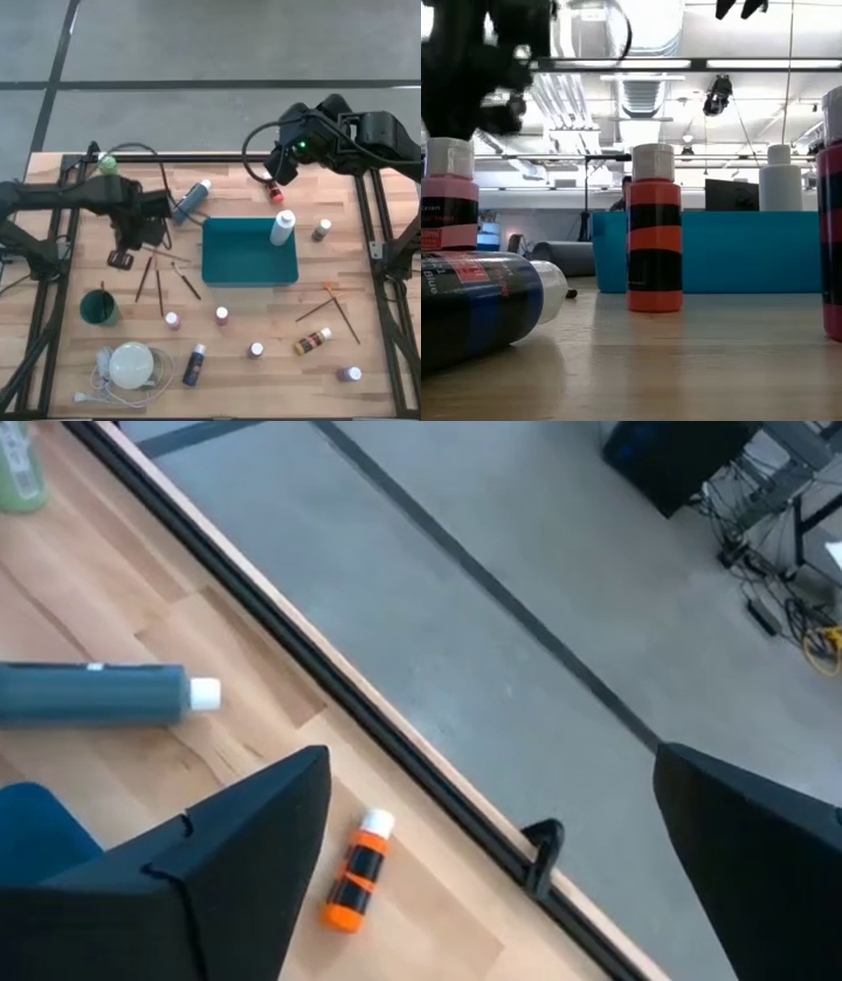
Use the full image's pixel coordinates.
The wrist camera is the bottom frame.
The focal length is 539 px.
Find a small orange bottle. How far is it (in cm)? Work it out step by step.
Position in the image: (353, 871)
Opposite edges: (338, 931), (379, 811)
Size in pixels = √((379 - 338)² + (931 - 811)²) = 127 px
Actual size ≈ 10.0 cm
Distance from the camera = focal length · actual size / size in pixels = 539 · 10.0 / 127 = 42.4 cm
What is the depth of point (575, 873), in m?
1.524
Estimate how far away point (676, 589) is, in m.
2.355
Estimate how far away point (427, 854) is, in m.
0.500
